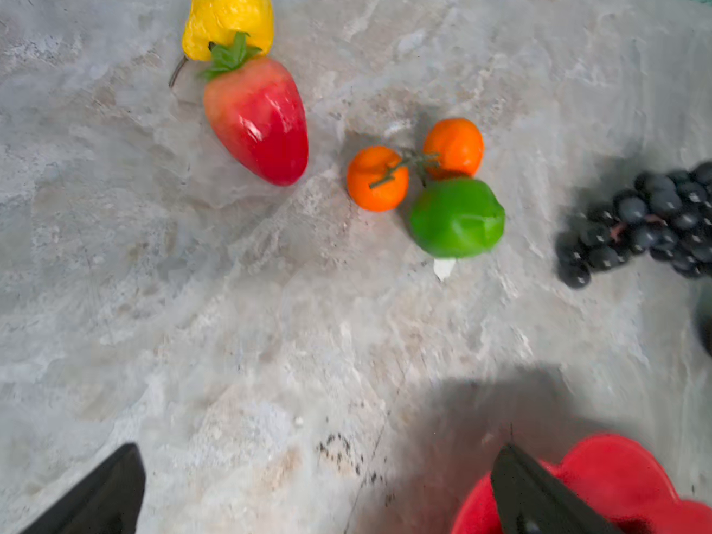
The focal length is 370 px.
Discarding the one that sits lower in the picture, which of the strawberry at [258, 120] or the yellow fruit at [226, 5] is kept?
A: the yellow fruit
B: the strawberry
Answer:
A
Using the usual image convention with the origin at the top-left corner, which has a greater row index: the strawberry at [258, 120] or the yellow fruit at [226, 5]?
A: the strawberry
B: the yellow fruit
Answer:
A
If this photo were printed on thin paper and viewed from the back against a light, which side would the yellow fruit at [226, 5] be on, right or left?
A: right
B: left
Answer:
A
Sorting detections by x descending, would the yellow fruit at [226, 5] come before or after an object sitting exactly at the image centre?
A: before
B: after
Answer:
B
